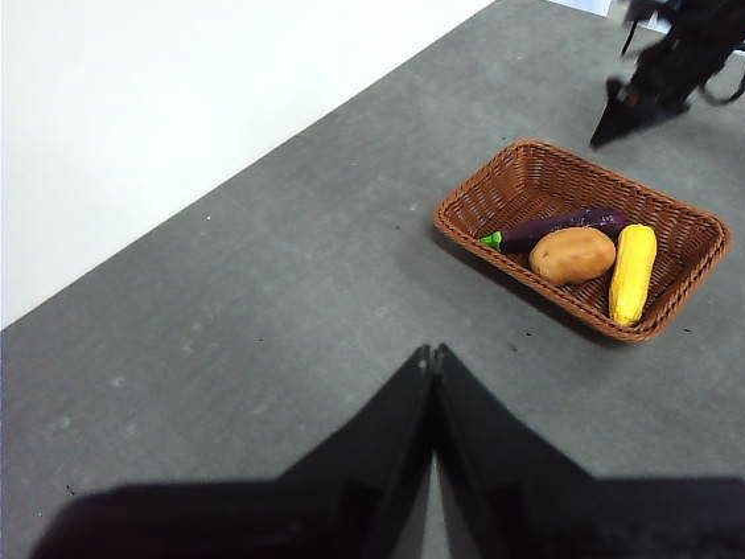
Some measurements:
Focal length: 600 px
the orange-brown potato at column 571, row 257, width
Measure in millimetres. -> 62 mm
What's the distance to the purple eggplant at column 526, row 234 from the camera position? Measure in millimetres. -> 707 mm
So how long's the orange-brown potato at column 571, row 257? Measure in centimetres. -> 9.5 cm
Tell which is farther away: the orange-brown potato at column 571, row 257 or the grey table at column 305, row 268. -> the grey table
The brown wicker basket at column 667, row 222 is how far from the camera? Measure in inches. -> 27.2 in
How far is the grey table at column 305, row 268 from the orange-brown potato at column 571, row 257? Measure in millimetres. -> 334 mm
